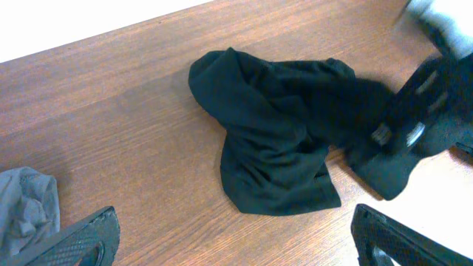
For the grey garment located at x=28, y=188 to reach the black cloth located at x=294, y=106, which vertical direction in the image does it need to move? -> Up.
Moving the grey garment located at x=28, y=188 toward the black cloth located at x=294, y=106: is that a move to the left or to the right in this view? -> Right.
